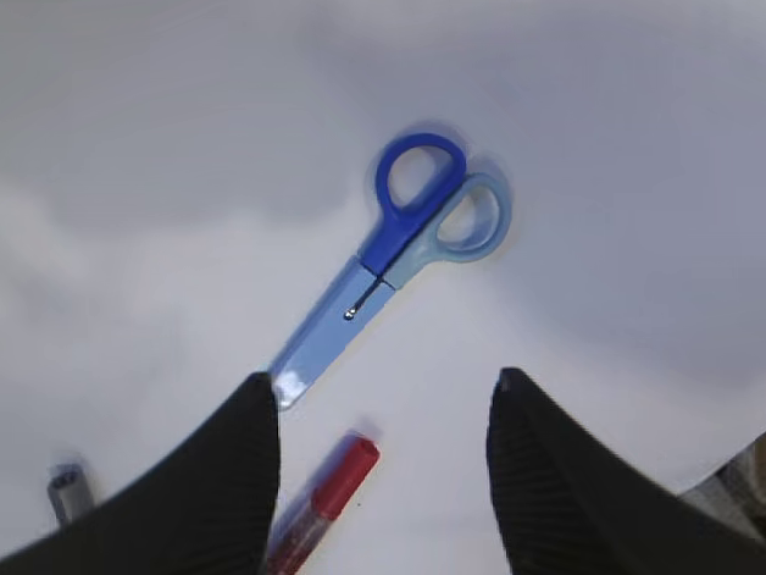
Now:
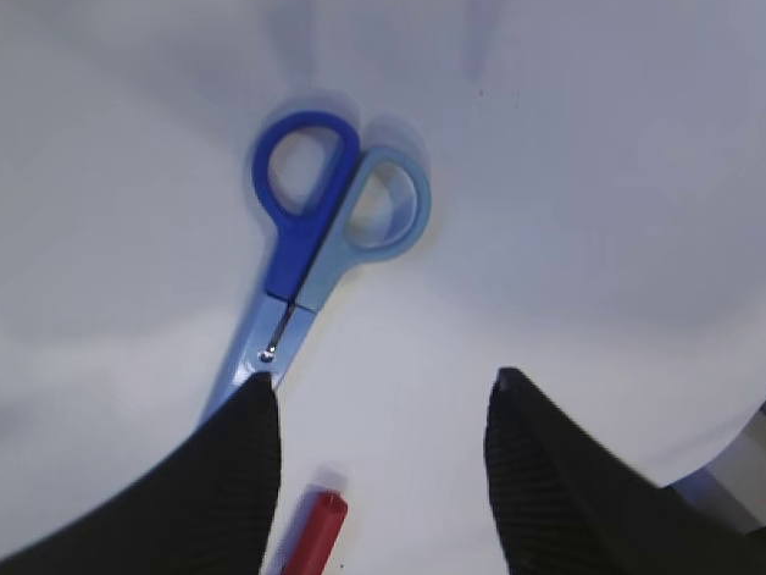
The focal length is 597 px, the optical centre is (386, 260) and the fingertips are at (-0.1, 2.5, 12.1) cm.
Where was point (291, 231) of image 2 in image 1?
[394, 221]
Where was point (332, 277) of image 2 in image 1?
[416, 266]
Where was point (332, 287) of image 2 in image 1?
[414, 273]
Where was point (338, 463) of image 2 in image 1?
[378, 416]
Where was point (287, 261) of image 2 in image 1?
[384, 244]
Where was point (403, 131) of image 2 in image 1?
[500, 167]
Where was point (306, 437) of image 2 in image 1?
[358, 389]
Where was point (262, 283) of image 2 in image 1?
[361, 255]
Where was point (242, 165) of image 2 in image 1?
[369, 162]
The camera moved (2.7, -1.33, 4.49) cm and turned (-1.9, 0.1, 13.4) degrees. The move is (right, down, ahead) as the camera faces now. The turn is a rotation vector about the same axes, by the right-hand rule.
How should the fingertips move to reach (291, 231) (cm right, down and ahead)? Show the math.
Same point in image 1: (394, 221)
Lens distortion: small
Corrected for the turn = (394, 221) rotated by (1.9, -0.1, -13.4) degrees = (381, 201)
Shift in x = 381 - 291 = 90 px
Pixels from centre = 381 - 386 = -5 px
Depth = (focal length × move right - pixels from centre × move ahead) / shift = (597 × 2.7 - (-5) × 4.49) / 90 = (1611.9 - (-22.45)) / 90 = 1634.35 / 90 = 18.2 cm
Right of the camera = (x - centre x) × depth / focal length = (291 - 386) × 18.2 / 597 = -2.9 cm
Down from the camera = (y - centre y) × depth / focal length = (231 - 260) × 18.2 / 597 = -0.9 cm
From the fingertips = (right, down, depth) - fingertips = (-2.9, -0.9, 18.2) - (-0.1, 2.5, 12.1) = (-2.8, -3.4, 6.1) cm
Would closing now pinch that exact spot? no
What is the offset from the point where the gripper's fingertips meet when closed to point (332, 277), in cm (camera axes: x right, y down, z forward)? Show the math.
Same point in image 1: (416, 266)
Lens distortion: small
Corrected for the turn = (416, 266) rotated by (1.9, -0.1, -13.4) degrees = (413, 239)
Shift in x = 413 - 332 = 81 px
Pixels from centre = 413 - 386 = 27 px
Depth = (focal length × move right - pixels from centre × move ahead) / shift = (597 × 2.7 - 27 × 4.49) / 81 = (1611.9 - 121.23) / 81 = 1490.67 / 81 = 18.4 cm
Right of the camera = (x - centre x) × depth / focal length = (332 - 386) × 18.4 / 597 = -1.7 cm
Down from the camera = (y - centre y) × depth / focal length = (277 - 260) × 18.4 / 597 = 0.5 cm
From the fingertips = (right, down, depth) - fingertips = (-1.7, 0.5, 18.4) - (-0.1, 2.5, 12.1) = (-1.6, -2.0, 6.3) cm
Would closing now pinch that exact spot? no
